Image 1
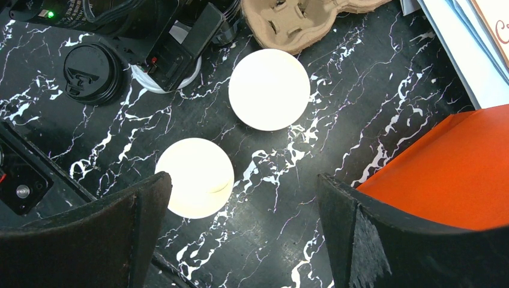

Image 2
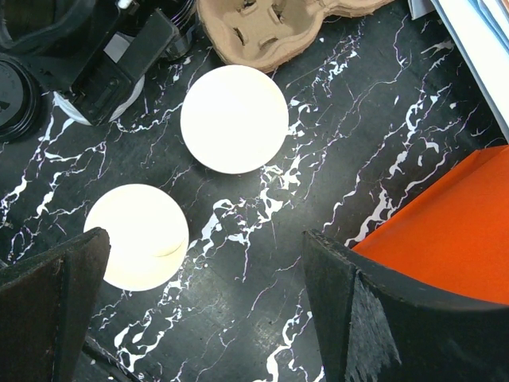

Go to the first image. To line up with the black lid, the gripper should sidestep left.
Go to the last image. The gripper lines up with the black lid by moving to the left.
